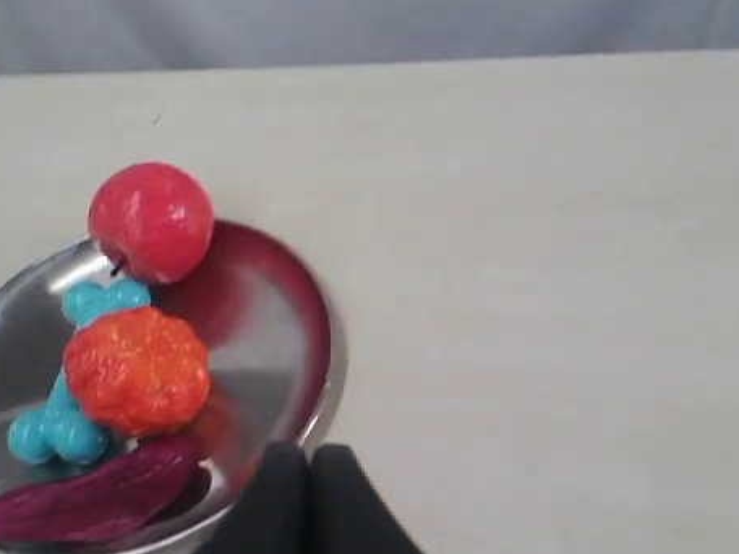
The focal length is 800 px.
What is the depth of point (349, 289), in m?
0.518
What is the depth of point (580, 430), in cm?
41.9
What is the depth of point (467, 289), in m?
0.498
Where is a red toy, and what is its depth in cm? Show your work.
Position in the image: (149, 219)
Endpoints: (111, 177), (196, 263)
Size in the image = √((196 − 111)² + (263 − 177)²) = 121 px
Real size ≈ 7.6 cm
Distance = focal length × real size ÷ size in the image = 800 × 7.6 ÷ 121 = 50.2 cm
